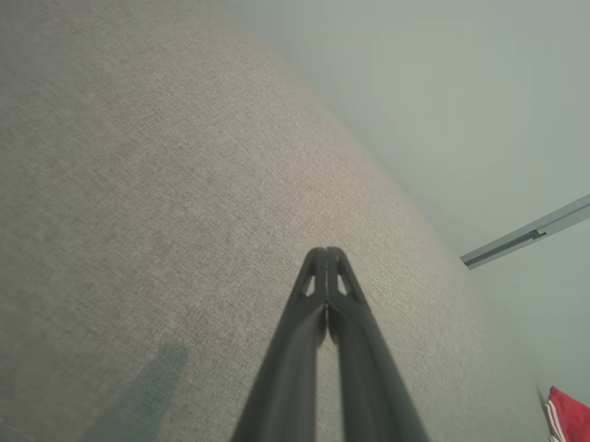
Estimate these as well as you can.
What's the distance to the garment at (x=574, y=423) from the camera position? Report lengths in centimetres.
About 39.9 centimetres.

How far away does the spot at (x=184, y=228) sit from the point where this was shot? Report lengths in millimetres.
It's about 180 millimetres away.

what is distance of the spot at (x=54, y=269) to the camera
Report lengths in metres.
The camera is 0.139 metres from the spot at (x=54, y=269).

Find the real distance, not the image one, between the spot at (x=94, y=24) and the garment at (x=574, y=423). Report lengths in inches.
Around 29.2 inches, point to point.

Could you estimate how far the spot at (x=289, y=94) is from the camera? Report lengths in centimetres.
It's roughly 35.1 centimetres from the lens.

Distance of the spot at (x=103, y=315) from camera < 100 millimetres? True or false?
false

